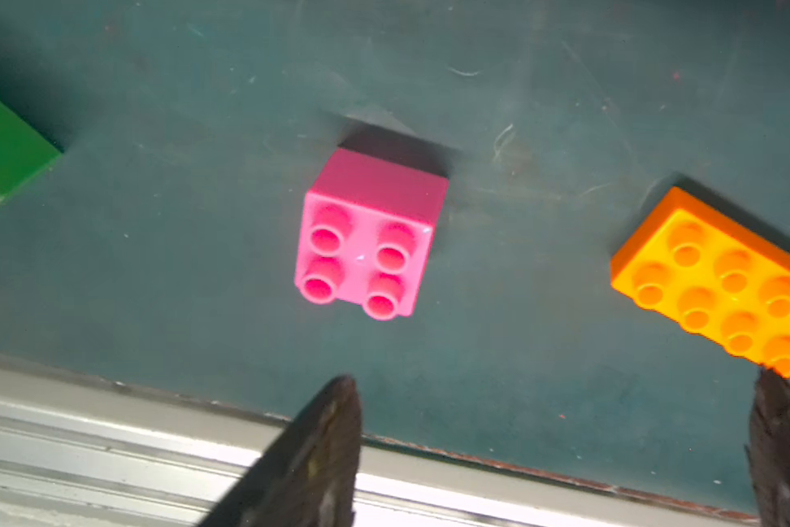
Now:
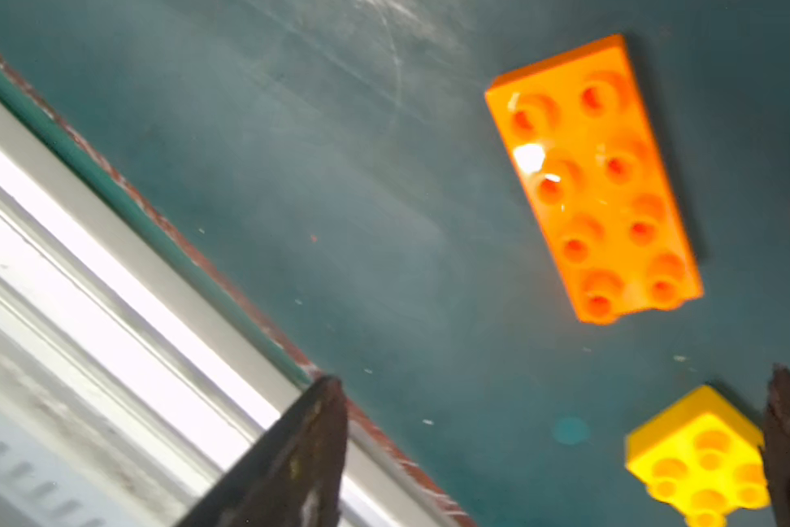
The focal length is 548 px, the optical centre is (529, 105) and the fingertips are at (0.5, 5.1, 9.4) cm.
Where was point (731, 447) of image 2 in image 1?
out of view
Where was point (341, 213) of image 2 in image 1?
[568, 394]
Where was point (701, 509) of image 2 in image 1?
out of view
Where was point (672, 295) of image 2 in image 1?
out of view
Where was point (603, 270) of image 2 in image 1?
[774, 337]
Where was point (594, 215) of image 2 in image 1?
[741, 310]
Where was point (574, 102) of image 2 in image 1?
[673, 261]
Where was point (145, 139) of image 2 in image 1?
[426, 419]
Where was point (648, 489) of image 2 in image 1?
out of view
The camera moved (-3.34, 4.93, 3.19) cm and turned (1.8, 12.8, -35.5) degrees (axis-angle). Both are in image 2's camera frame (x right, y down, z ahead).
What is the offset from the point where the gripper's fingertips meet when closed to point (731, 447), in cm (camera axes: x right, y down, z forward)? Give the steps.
In image 1: out of view, so can't triangulate
Depth ~ 15.1 cm
Right of the camera ~ 5.6 cm
Down from the camera ~ 8.8 cm
Offset = (right, down, depth) - fingertips = (5.6, 8.8, 15.1) - (0.5, 5.1, 9.4) = (5.1, 3.7, 5.7) cm
Between the fingers? no
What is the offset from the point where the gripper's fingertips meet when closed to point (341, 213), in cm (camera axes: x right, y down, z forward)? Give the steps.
In image 1: (568, 394)
Lens distortion: small, but non-square pixels can throw off triangulation
Depth ~ 14.8 cm
Right of the camera ~ -5.1 cm
Down from the camera ~ 2.7 cm
Offset = (right, down, depth) - fingertips = (-5.1, 2.7, 14.8) - (0.5, 5.1, 9.4) = (-5.6, -2.4, 5.4) cm
Between the fingers? no
